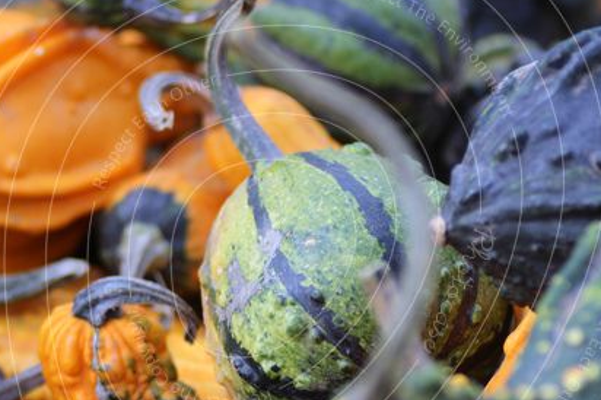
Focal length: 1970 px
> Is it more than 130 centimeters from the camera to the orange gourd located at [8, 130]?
no
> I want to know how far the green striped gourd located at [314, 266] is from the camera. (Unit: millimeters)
568 millimeters
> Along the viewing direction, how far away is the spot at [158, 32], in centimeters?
69.0 centimeters
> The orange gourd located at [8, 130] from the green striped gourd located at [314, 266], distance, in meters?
0.162 meters
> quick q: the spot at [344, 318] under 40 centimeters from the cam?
no
